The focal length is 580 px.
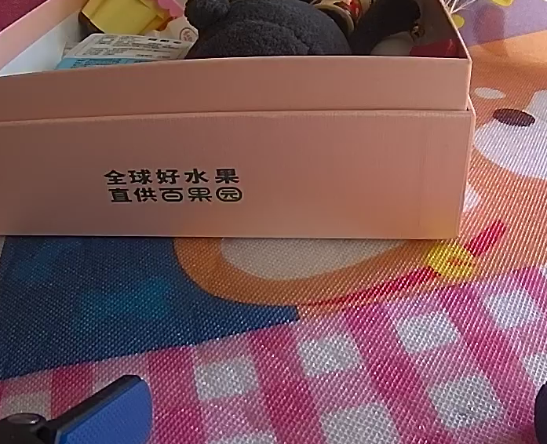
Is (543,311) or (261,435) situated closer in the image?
(261,435)

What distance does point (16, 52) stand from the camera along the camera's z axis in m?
0.25

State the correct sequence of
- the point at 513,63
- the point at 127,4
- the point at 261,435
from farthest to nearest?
the point at 513,63, the point at 127,4, the point at 261,435

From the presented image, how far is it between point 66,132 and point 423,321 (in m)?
0.13

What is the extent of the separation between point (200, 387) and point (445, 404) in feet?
0.22

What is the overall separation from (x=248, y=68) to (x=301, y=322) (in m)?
0.08

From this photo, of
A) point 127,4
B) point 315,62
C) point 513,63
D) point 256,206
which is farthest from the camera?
point 513,63

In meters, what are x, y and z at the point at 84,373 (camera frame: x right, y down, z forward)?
(-0.058, 0.045, 0.166)

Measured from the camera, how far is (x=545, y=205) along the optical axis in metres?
0.22

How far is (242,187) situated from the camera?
7.69 inches

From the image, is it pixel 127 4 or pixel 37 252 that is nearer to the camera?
pixel 37 252

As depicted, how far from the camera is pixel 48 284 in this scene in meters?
0.20

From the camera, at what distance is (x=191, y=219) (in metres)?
0.20

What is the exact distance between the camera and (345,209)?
198mm

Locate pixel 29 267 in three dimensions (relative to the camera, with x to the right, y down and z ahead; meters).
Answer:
(-0.093, 0.016, 0.208)

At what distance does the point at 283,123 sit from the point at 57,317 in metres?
0.10

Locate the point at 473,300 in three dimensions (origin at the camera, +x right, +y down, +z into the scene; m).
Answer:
(0.064, 0.025, 0.179)

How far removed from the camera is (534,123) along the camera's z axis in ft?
0.90

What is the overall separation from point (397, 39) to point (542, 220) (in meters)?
0.11

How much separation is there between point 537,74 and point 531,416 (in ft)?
0.84

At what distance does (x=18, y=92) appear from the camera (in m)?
0.18

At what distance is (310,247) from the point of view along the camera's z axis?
0.672 feet

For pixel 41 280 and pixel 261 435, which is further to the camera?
pixel 41 280
